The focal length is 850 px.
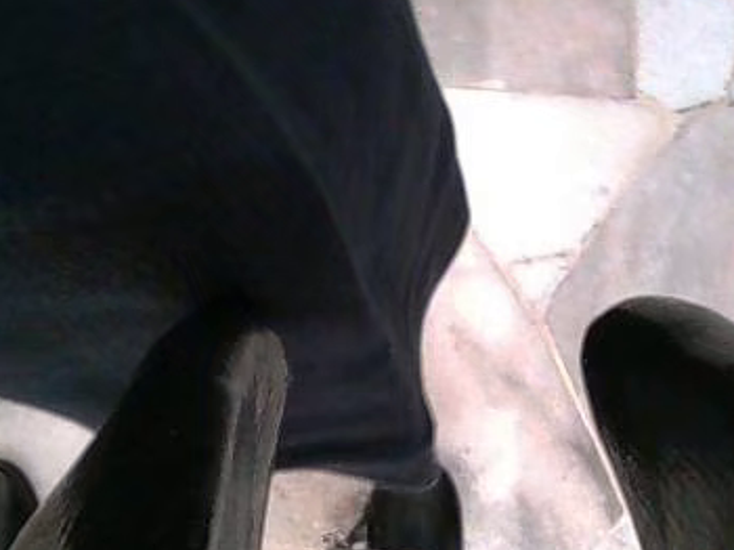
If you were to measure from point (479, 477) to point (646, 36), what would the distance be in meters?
0.36

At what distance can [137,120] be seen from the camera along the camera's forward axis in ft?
0.27

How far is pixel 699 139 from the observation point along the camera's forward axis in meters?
0.65

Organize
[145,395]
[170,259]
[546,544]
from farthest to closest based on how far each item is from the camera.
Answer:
[546,544] → [170,259] → [145,395]

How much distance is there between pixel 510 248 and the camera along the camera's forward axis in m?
0.65

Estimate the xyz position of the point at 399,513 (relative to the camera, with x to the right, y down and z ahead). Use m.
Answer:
(0.023, 0.172, 0.603)

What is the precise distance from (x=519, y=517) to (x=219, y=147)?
0.59 m

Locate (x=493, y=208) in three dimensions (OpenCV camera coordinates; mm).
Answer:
(96, -49, 656)

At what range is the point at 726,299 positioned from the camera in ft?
2.11

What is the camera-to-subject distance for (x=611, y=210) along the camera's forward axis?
65.1 cm

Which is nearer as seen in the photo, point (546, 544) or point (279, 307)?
point (279, 307)

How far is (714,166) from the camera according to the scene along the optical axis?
0.65 metres

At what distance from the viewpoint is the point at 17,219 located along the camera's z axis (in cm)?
8.0

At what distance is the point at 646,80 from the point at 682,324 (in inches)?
24.22

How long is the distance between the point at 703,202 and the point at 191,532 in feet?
2.13

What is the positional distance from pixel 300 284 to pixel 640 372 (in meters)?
0.04

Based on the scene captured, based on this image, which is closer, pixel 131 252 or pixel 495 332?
pixel 131 252

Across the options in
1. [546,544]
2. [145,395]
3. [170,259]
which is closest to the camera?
[145,395]

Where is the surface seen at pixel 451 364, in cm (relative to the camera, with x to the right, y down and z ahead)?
(6.4, 6.9, 64.7)

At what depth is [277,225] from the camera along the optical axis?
101 millimetres

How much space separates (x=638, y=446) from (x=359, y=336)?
0.165 feet

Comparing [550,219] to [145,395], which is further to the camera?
[550,219]

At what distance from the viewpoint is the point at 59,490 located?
0.06m
